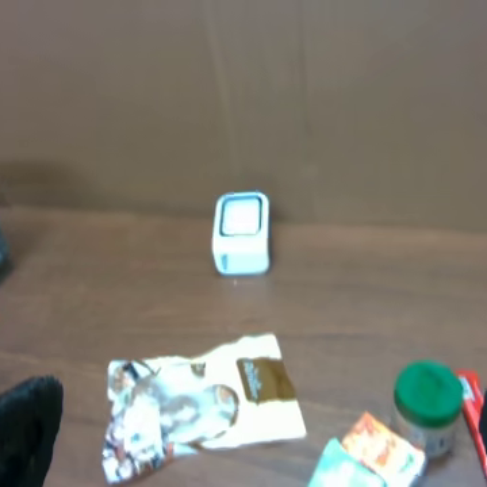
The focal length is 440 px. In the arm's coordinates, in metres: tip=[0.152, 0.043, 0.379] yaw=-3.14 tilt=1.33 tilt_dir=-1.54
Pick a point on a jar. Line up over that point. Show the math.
Jar: at (426, 403)
Spot straight below the gripper: below the picture
Error right in the picture ≈ 0.110 m
Error up in the picture ≈ 0.187 m
Picture right, in the arm's axes = (cos(yaw), sin(yaw)) = (cos(-3.14), sin(-3.14)) = (-1.000, -0.002)
Picture up, in the arm's axes = (-sin(yaw), cos(yaw)) = (0.002, -1.000)
Move = error right × picture right + error up × picture up = 0.110 × (-1.000, -0.002) + 0.187 × (0.002, -1.000) = (-0.110, -0.187) m
New position = tip + move = (0.152, 0.043) + (-0.110, -0.187) = (0.042, -0.144) m
Length of the move = √((-0.110)² + (-0.187)²) = 0.217 m
Already lined up (within 0.02 m)? 0.217 ≥ 0.02, so no
